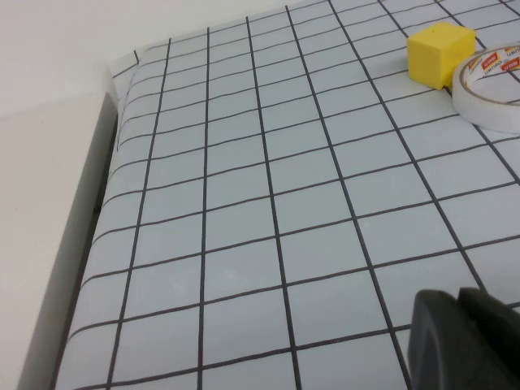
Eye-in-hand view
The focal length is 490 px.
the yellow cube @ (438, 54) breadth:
1.7 inches
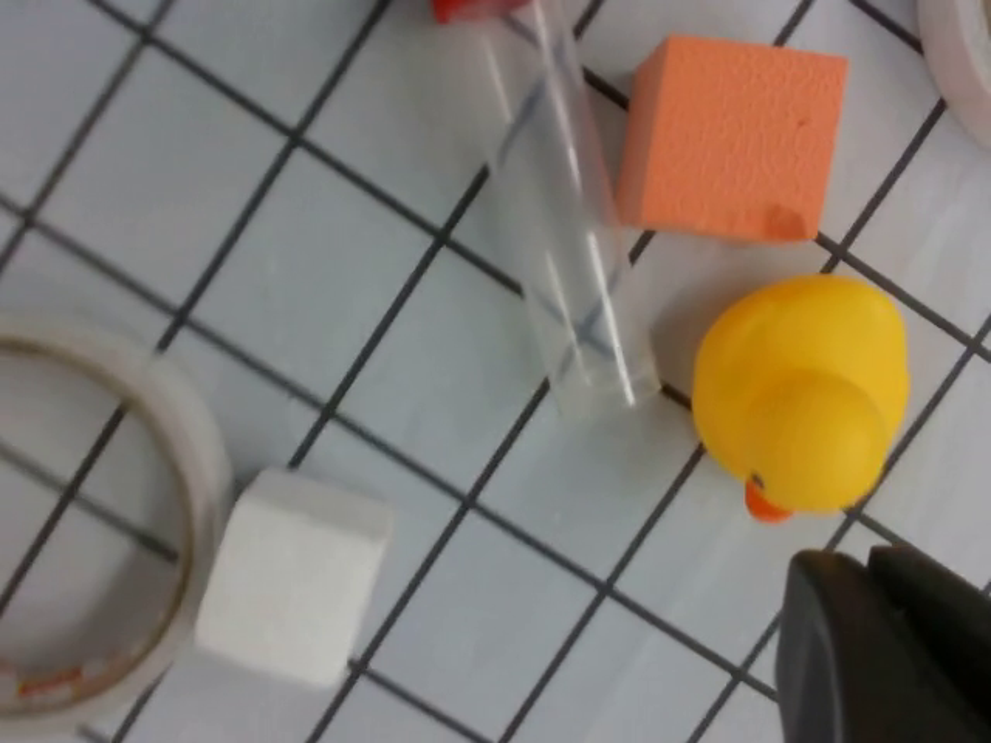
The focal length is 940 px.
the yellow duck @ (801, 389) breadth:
1.8 inches
